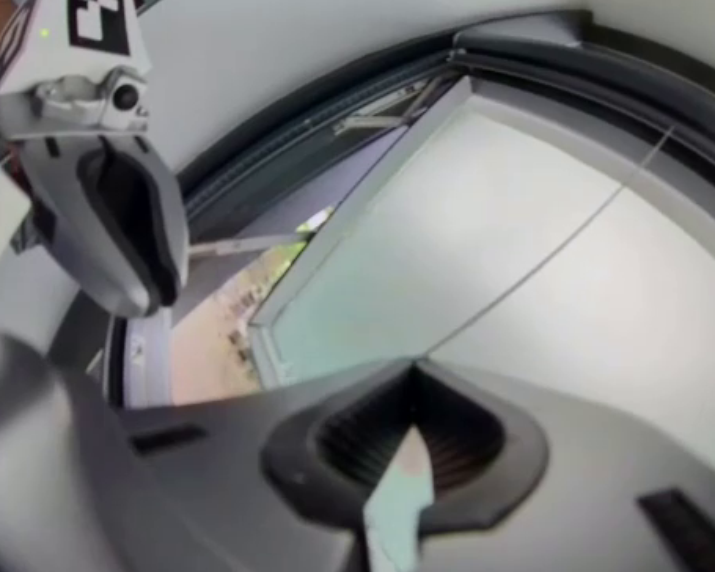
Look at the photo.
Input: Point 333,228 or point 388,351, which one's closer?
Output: Point 388,351
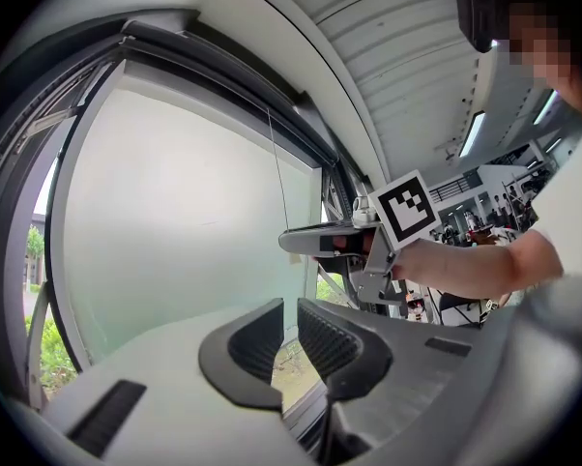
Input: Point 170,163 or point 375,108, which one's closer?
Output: Point 170,163
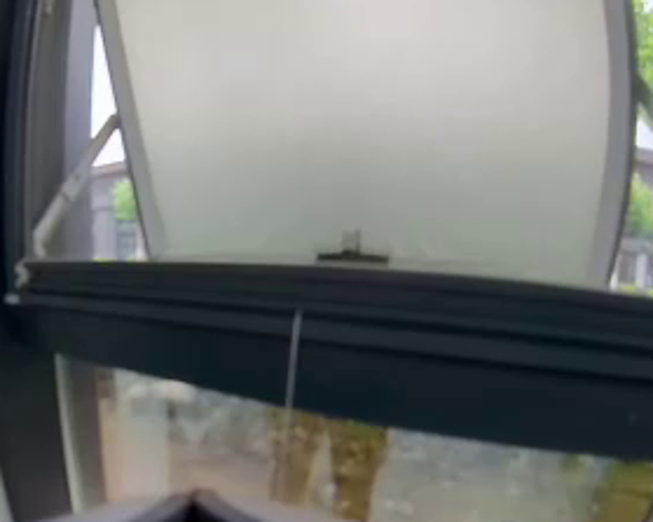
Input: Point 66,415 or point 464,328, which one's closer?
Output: Point 464,328
